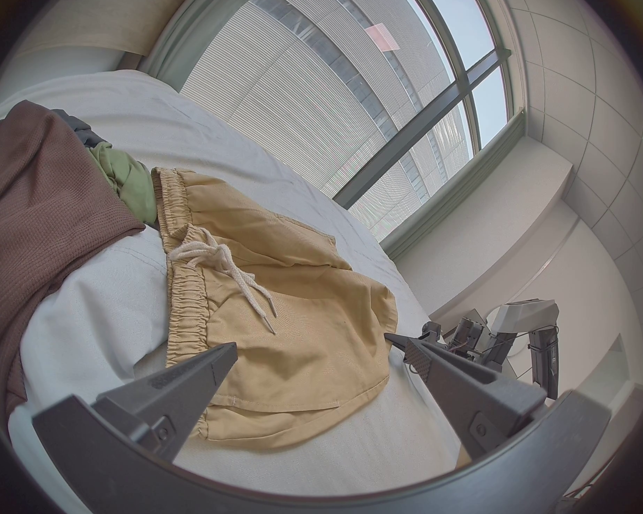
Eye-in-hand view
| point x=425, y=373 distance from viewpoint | 7.6 centimetres |
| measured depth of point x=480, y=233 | 157.3 centimetres |
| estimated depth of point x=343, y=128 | 107.4 centimetres |
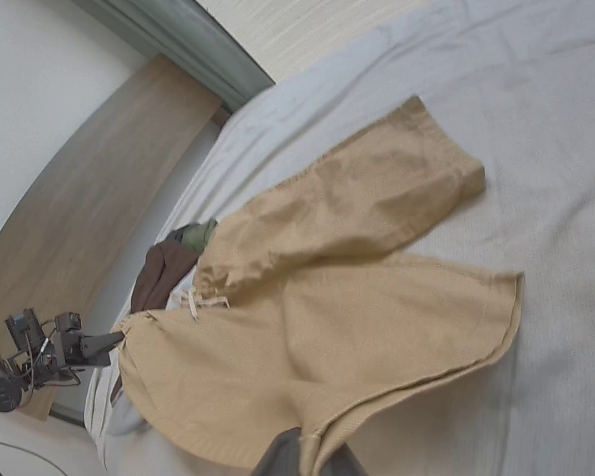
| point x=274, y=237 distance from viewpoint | 43.0 centimetres |
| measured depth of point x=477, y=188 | 25.1 centimetres |
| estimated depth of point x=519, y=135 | 25.9 centimetres |
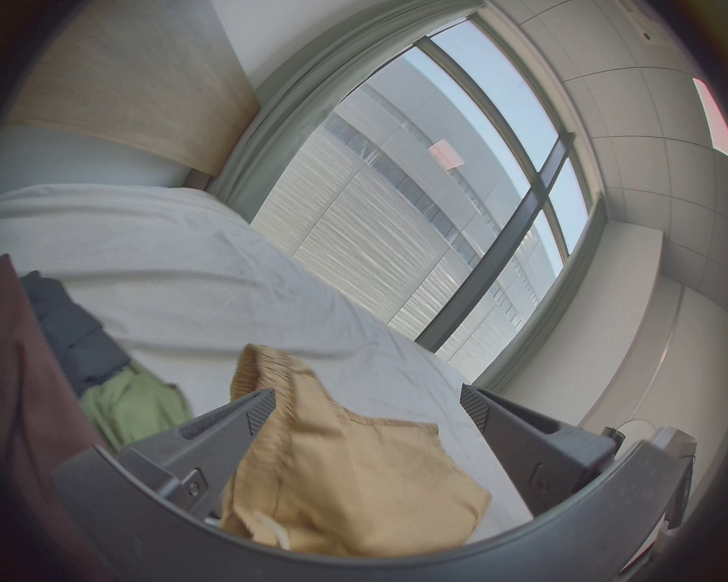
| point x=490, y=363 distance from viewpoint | 151.7 centimetres |
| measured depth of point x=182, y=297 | 22.7 centimetres |
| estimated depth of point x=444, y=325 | 130.7 centimetres |
